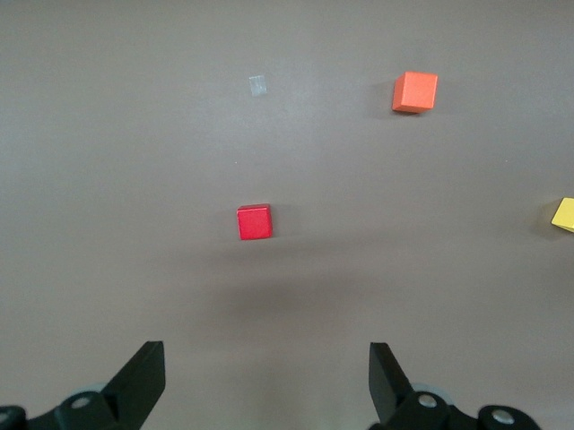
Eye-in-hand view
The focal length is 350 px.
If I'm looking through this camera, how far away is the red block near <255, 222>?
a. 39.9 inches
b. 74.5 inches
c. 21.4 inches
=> c.
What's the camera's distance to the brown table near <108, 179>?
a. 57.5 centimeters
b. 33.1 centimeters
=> a.
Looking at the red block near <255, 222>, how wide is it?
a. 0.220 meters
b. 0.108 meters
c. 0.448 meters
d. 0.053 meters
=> d.
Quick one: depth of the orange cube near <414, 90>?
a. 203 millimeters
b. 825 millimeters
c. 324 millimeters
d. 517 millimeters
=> d.
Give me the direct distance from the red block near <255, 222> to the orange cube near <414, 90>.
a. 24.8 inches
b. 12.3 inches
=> b.
